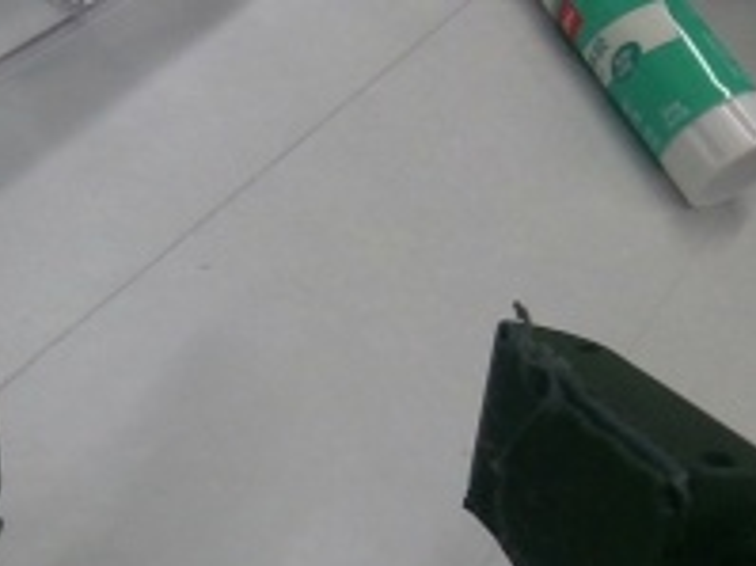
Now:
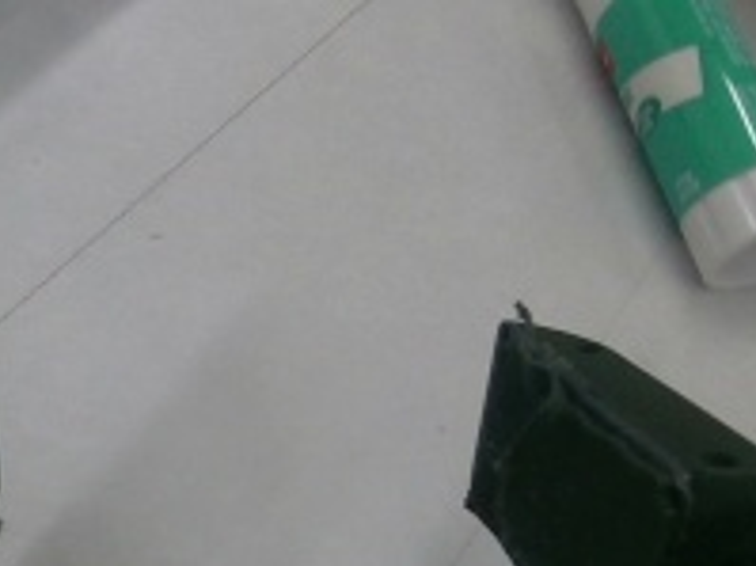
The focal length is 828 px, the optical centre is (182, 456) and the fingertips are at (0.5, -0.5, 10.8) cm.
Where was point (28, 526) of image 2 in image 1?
[80, 528]
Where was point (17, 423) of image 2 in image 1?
[76, 435]
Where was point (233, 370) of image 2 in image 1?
[270, 387]
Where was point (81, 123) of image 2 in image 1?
[138, 159]
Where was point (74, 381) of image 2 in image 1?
[127, 395]
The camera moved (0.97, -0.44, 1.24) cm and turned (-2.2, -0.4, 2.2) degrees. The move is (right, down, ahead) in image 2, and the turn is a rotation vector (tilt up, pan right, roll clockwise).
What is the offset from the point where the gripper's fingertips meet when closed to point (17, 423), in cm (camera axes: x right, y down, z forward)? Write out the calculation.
Match in image 1: (76, 435)
Lens distortion: small
Corrected for the turn = (76, 435) rotated by (2.2, 0.4, -2.2) degrees = (80, 407)
Parallax in x = 80 − 17 = 63 px
Pixels from centre = 80 − 182 = -102 px
Depth = (focal length × move right − pixels from centre × move ahead) / parallax = (828 × 0.97 − (-102) × 1.24) / 63 = (803.16 − (-126.48)) / 63 = 929.64 / 63 = 14.8 cm
Right of the camera = (x − centre x) × depth / focal length = (17 − 182) × 14.8 / 828 = -2.9 cm
Down from the camera = (y − centre y) × depth / focal length = (423 − 456) × 14.8 / 828 = -0.6 cm
Offset = (right, down, depth) − fingertips = (-2.9, -0.6, 14.8) − (0.5, -0.5, 10.8) = (-3.4, -0.1, 4.0) cm
Between the fingers? no
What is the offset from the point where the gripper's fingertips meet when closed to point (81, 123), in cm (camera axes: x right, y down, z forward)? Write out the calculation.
Match in image 1: (138, 159)
Lens distortion: small
Corrected for the turn = (138, 159) rotated by (2.2, 0.4, -2.2) degrees = (131, 125)
Parallax in x = 131 − 81 = 50 px
Pixels from centre = 131 − 182 = -51 px
Depth = (focal length × move right − pixels from centre × move ahead) / parallax = (828 × 0.97 − (-51) × 1.24) / 50 = (803.16 − (-63.24)) / 50 = 866.4 / 50 = 17.3 cm
Right of the camera = (x − centre x) × depth / focal length = (81 − 182) × 17.3 / 828 = -2.1 cm
Down from the camera = (y − centre y) × depth / focal length = (123 − 456) × 17.3 / 828 = -7.0 cm
Offset = (right, down, depth) − fingertips = (-2.1, -7.0, 17.3) − (0.5, -0.5, 10.8) = (-2.6, -6.5, 6.5) cm
Between the fingers? no
